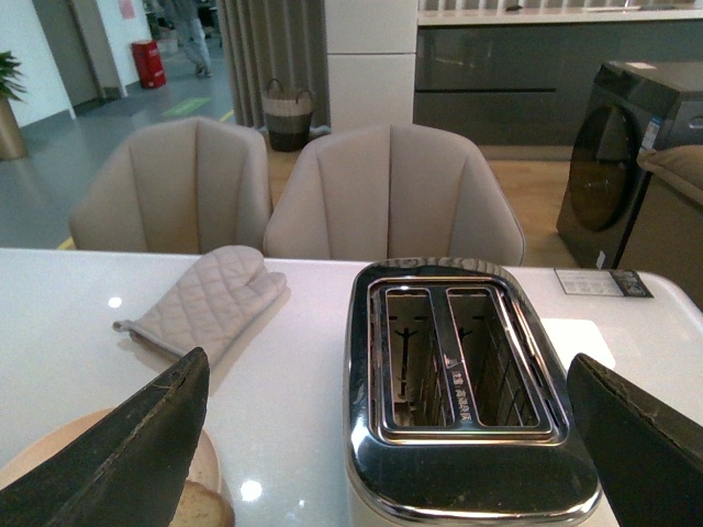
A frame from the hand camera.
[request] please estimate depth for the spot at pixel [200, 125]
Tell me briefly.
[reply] Close to 986 mm.
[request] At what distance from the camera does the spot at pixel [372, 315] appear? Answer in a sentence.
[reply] The depth is 365 mm.
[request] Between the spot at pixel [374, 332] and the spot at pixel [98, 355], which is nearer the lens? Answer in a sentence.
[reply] The spot at pixel [374, 332] is closest.
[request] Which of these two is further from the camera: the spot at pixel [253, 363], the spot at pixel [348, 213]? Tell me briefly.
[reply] Looks like the spot at pixel [348, 213].
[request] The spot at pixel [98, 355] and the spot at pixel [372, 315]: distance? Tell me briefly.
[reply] Estimated: 438 mm.
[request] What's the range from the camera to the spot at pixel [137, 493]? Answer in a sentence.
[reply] I'd say 72 mm.
